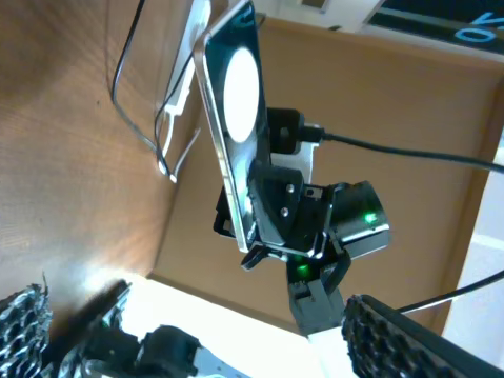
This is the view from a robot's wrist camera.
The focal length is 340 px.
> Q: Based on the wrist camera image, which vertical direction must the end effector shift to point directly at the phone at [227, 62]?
up
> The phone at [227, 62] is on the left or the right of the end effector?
right
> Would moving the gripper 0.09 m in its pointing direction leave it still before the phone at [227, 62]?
yes
